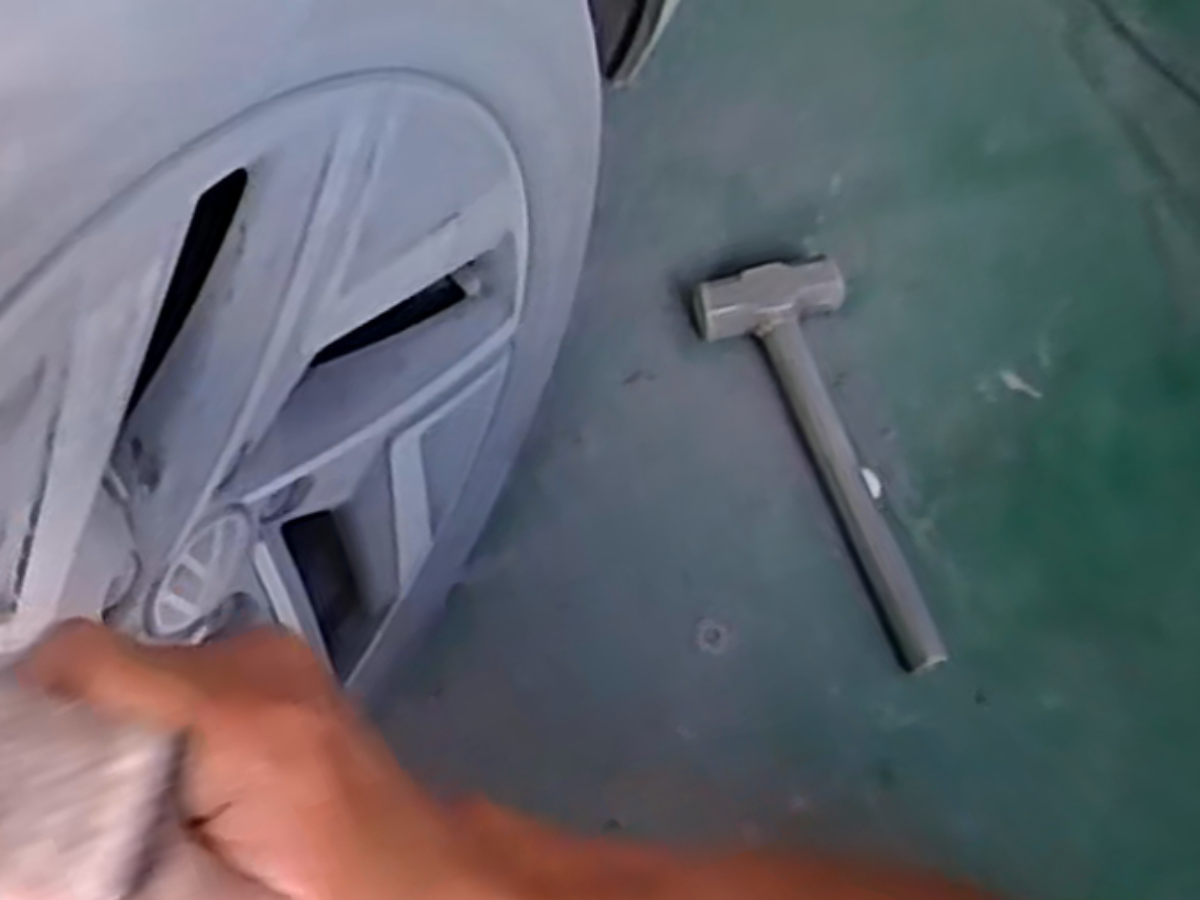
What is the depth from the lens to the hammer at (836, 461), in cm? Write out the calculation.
Opposite edges: (800, 263), (913, 672)
Actual size parallel to the image plane ≈ 30.3 cm
Apparent size = sqrt((913 - 800)^2 + (672 - 263)^2) = 424 px
Focal length ≈ 1280 px
Distance = focal length * actual size / apparent size = 1280 * 30.3 / 424 = 91.5 cm
